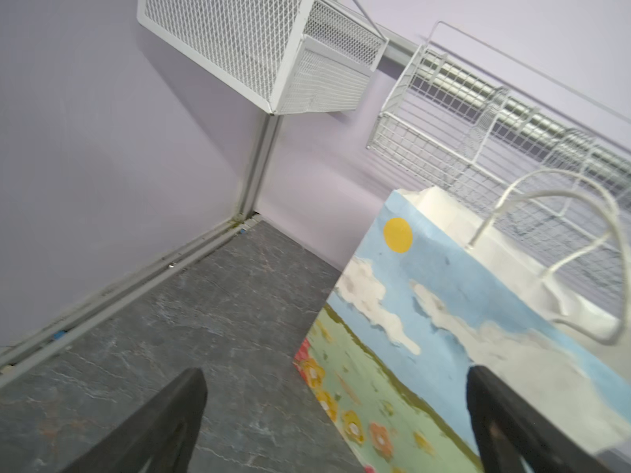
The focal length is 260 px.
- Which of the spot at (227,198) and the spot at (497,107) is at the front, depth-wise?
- The spot at (497,107).
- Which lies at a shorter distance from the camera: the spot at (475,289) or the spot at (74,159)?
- The spot at (475,289).
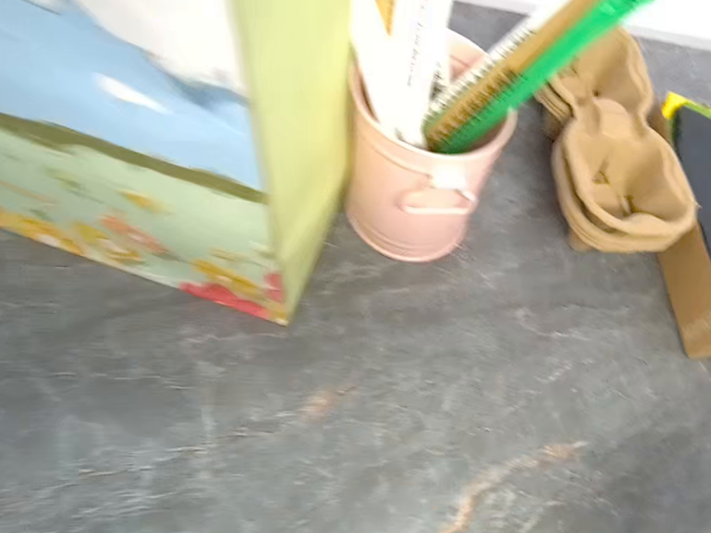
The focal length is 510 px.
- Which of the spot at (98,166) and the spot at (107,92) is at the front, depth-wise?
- The spot at (107,92).
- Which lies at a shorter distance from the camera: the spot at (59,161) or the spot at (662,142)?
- The spot at (59,161).
